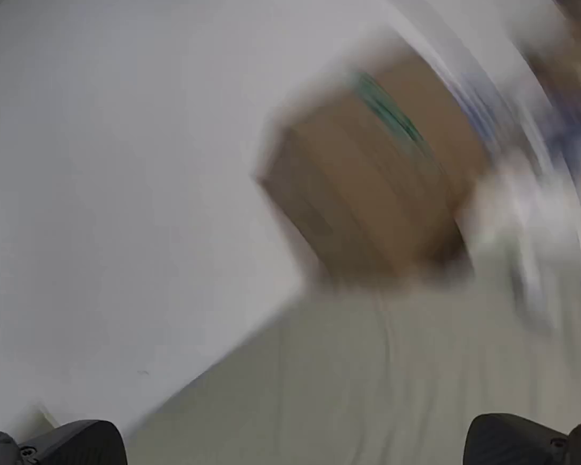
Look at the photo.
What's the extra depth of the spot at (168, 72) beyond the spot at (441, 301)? ~603 mm.
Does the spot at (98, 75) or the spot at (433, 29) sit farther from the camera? The spot at (433, 29).
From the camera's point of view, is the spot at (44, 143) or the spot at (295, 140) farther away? The spot at (44, 143).
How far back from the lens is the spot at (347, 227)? ~842 mm.
